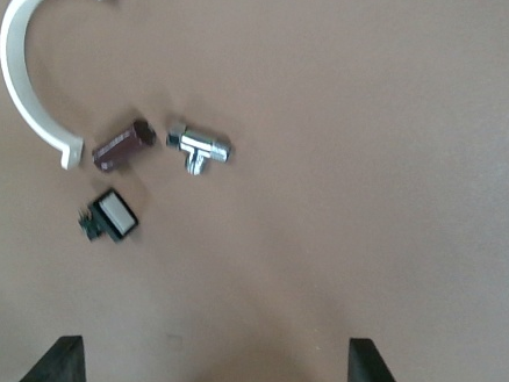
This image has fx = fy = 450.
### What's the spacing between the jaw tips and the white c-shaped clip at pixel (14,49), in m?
0.385 metres

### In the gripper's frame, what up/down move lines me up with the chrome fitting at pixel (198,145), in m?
Up by 0.083 metres

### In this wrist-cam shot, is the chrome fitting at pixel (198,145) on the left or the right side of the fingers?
Left

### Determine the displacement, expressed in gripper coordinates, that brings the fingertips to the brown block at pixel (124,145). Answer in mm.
Left by 102 millimetres; up by 84 millimetres; forward by 266 millimetres

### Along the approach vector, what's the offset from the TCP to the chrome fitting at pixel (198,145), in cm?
25.3 centimetres

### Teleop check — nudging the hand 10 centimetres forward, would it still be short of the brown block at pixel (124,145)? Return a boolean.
True

